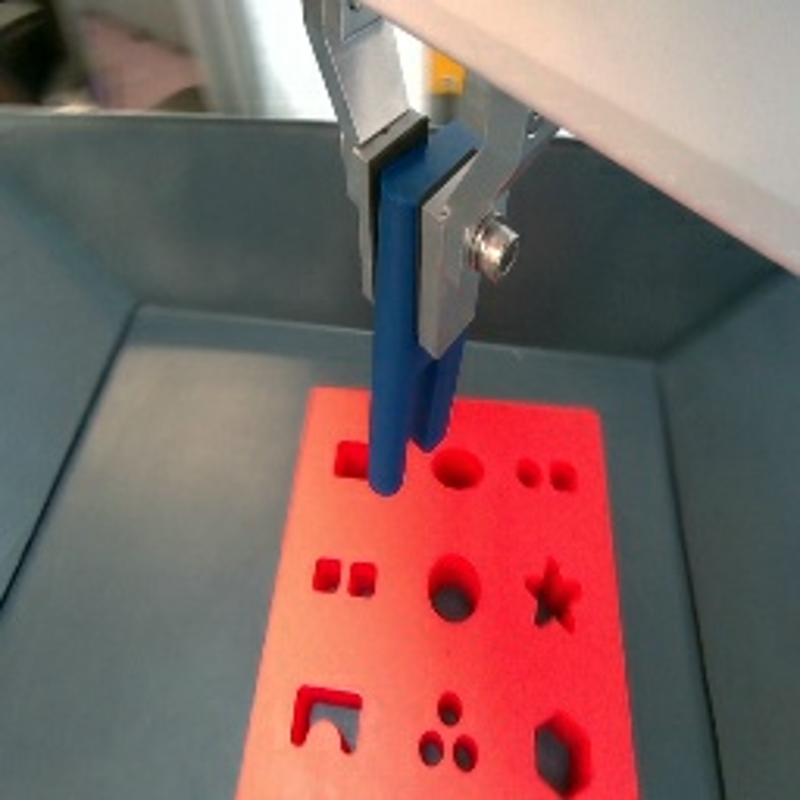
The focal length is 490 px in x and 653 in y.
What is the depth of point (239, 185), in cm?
42.0
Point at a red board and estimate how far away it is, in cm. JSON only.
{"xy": [457, 635], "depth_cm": 31.4}
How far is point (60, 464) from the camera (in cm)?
43.4
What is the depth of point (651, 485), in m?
0.408
